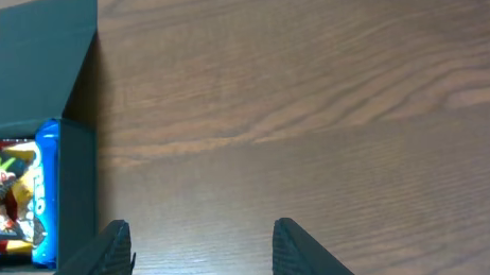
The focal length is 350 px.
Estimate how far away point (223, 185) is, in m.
0.437
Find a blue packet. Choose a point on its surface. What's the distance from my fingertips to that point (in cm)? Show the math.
Where the fingertips would meet: at (196, 244), depth: about 9.5 cm
Blue packet: at (44, 256), depth: about 40.6 cm
Forward = object depth - fingertip depth = 40.6 - 9.5 = 31.1 cm
Right of the fingertips: about -18.1 cm
Down from the fingertips: about 12.9 cm
Total distance = sqrt(forward^2 + right^2 + down^2) = sqrt(31.1^2 + (-18.1)^2 + 12.9^2) = 38.2 cm
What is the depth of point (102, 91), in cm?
51.6
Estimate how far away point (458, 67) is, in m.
0.391
